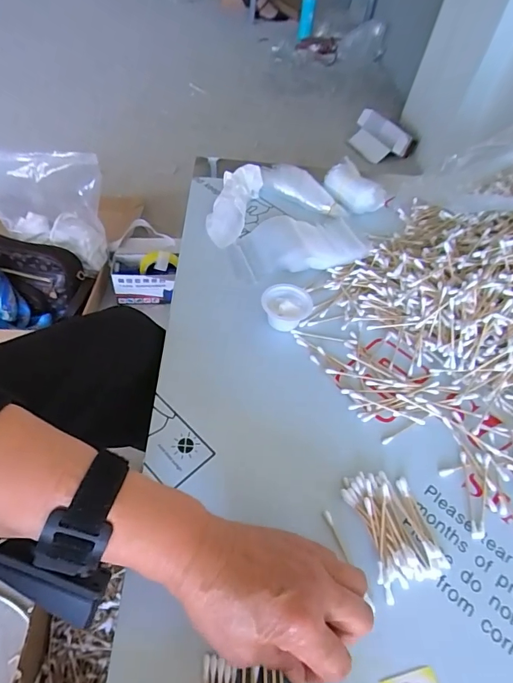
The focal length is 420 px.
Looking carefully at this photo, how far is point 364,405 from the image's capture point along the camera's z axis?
1.333 feet

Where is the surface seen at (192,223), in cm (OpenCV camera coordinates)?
(-9.1, -16.7, 59.8)

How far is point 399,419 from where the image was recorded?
403mm

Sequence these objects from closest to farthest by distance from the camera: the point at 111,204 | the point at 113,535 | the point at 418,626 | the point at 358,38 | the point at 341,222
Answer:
the point at 113,535
the point at 418,626
the point at 341,222
the point at 111,204
the point at 358,38

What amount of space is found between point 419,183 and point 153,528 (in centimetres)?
55.0

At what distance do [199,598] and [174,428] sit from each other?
6.21 inches

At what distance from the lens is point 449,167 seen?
54.9 centimetres

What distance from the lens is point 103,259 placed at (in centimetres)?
104.7

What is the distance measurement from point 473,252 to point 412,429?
0.204m

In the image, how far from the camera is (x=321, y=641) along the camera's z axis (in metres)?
0.235

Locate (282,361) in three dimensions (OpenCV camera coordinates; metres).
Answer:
(0.027, 0.021, 0.442)

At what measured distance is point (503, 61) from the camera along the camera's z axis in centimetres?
122.1

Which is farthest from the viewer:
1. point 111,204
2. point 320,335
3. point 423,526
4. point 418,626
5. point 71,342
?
point 111,204

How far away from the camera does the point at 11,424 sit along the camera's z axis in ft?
0.784

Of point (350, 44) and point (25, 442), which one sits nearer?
point (25, 442)

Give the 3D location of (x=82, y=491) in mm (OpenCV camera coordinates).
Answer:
(-97, 84, 237)

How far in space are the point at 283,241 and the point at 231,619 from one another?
0.402m

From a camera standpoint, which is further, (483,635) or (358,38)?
(358,38)

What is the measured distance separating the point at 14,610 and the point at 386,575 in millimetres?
629

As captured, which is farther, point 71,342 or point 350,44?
point 350,44

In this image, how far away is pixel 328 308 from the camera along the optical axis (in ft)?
1.578

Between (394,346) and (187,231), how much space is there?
0.324 m

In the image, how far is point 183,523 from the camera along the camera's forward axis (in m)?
0.262
